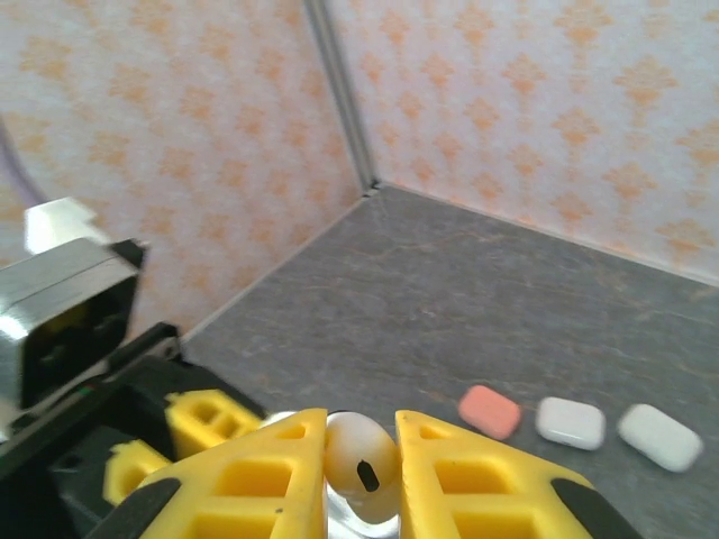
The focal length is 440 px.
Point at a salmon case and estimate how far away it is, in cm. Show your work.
Position in the image: (491, 412)
Endpoints: (462, 396), (516, 428)
Size in the image = sqrt((516 - 462)^2 + (428 - 396)^2) = 63 px
Actual size ≈ 6.2 cm
Depth = focal length * actual size / size in the image = 440 * 6.2 / 63 = 43.3 cm
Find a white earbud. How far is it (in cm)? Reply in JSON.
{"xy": [361, 465], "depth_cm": 8.4}
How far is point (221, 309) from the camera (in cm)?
73.5
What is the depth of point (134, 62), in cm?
59.5
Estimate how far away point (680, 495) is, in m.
0.374
